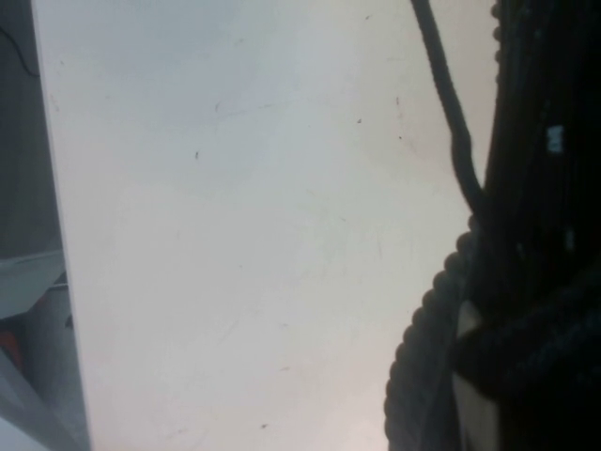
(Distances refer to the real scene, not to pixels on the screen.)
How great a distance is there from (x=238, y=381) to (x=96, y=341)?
77mm

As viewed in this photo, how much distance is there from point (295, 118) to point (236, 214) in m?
0.06

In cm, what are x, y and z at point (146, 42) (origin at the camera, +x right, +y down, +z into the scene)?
(-7.2, -9.3, 27.8)

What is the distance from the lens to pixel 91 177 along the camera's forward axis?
28.0cm

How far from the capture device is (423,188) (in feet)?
1.03

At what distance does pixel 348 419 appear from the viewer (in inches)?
12.62

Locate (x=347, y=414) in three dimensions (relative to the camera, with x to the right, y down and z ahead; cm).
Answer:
(3.1, 10.3, 32.0)

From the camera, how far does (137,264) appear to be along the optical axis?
28.9 cm

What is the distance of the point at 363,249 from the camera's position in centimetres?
31.2

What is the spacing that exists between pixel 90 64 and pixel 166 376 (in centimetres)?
16.1

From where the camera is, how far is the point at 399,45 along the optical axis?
11.97 inches

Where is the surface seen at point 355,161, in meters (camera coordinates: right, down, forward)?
(0.034, -0.038, 0.306)

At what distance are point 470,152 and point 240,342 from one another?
0.17 metres

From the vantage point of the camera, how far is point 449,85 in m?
0.31

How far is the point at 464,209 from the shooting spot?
32.1cm

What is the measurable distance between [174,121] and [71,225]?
7.2 centimetres

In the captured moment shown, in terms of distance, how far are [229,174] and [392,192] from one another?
9.0cm

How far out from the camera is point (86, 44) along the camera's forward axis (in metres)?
0.27
